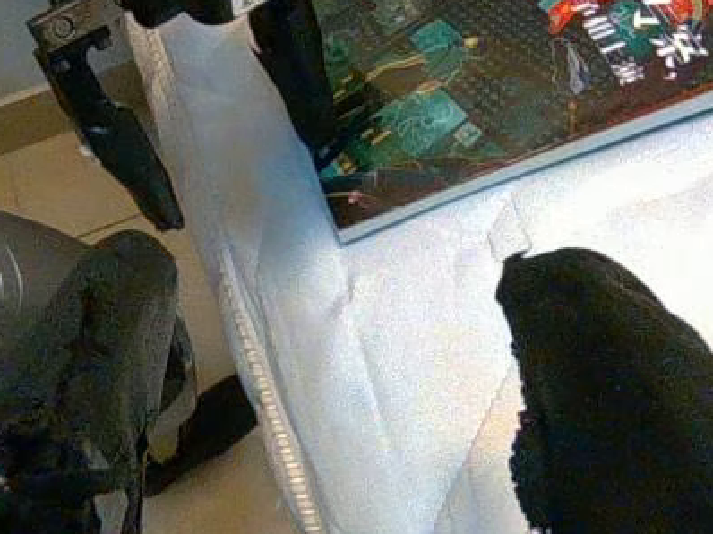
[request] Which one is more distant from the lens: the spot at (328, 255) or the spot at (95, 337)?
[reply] The spot at (328, 255)
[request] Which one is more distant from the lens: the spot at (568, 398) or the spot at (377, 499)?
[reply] The spot at (377, 499)
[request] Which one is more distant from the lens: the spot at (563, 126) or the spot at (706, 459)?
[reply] The spot at (563, 126)
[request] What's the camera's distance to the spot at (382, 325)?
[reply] 25.4 centimeters
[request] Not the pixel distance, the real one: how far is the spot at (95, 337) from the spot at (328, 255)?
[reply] 19.6 centimeters
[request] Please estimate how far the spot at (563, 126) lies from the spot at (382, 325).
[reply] 9.2 centimeters
